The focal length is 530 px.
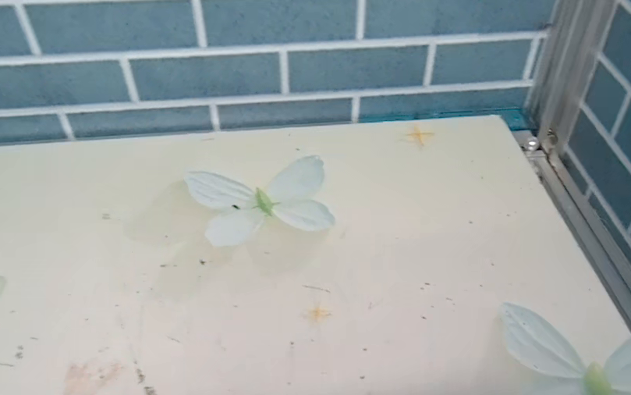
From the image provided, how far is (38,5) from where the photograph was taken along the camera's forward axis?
412 millimetres

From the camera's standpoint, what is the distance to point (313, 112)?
18.98 inches

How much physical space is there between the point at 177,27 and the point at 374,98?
17.0cm

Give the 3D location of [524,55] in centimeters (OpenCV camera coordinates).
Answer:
(18.1, -11.0, 47.4)

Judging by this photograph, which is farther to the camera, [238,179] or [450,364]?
[238,179]

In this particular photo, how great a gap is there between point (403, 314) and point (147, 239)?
0.177m

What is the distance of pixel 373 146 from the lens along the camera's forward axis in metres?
0.432

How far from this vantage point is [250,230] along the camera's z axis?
362 mm

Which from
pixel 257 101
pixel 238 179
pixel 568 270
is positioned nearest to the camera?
pixel 568 270

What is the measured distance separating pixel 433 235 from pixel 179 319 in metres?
0.174

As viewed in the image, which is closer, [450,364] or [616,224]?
[450,364]

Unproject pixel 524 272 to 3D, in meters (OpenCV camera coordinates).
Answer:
(0.136, 0.047, 0.334)

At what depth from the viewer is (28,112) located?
0.458m

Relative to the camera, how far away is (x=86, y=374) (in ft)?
0.910

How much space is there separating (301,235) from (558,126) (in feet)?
0.898

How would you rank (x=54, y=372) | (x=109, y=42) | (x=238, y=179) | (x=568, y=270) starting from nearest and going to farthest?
(x=54, y=372)
(x=568, y=270)
(x=238, y=179)
(x=109, y=42)

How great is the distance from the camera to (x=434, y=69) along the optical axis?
471 millimetres

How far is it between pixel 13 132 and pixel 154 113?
0.118 meters

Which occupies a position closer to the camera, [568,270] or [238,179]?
[568,270]

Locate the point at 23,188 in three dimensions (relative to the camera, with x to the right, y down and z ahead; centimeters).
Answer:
(-21.2, -0.3, 39.6)

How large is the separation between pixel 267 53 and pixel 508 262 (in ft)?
0.800

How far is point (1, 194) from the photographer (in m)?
0.392

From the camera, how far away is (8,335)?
11.75 inches
